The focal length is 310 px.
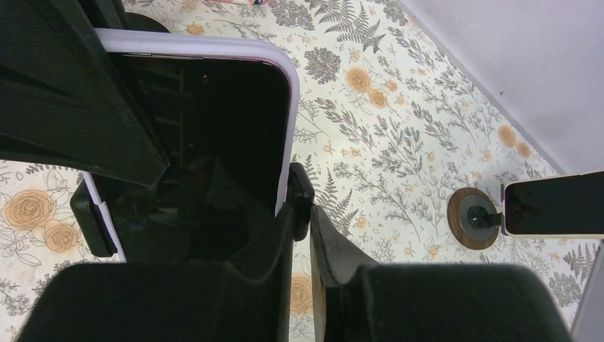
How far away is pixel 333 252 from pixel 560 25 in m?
0.546

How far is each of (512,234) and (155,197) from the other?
419 mm

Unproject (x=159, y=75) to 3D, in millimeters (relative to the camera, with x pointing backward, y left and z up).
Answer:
(-92, 44, 30)

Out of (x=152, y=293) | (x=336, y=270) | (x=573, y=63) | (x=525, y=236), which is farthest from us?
(x=573, y=63)

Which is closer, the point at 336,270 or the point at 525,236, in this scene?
the point at 336,270

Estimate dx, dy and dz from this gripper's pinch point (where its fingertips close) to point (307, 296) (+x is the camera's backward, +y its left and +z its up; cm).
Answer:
(-21.3, -0.4, -12.5)

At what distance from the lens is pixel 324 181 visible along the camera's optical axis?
1.329 feet

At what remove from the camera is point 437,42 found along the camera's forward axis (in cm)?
54.0

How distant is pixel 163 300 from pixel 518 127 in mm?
664

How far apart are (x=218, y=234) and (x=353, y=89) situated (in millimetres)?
369

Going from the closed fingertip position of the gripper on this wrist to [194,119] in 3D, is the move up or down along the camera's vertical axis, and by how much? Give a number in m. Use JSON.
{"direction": "up", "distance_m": 0.037}

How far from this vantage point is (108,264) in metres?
0.035

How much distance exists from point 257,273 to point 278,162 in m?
0.058

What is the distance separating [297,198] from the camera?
0.448 feet

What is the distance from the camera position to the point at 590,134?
1.655ft

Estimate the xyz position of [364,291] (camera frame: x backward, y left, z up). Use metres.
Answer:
(-0.039, -0.008, -0.015)

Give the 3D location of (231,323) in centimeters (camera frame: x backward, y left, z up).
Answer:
(-4.4, 1.1, -2.1)

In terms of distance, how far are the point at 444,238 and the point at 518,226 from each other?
0.305 ft

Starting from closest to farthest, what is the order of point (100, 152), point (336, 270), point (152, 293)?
1. point (152, 293)
2. point (336, 270)
3. point (100, 152)

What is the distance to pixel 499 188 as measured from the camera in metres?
0.499

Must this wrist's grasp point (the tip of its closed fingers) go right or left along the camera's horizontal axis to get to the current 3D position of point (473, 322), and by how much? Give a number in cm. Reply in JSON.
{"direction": "right", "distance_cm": 1.7}

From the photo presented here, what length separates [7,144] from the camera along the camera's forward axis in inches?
3.33

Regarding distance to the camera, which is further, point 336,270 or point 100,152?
point 100,152

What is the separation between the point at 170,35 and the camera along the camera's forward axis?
89mm

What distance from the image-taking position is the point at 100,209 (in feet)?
0.392

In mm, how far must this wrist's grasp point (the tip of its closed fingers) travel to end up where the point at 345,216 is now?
262

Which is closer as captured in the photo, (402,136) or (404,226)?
(404,226)
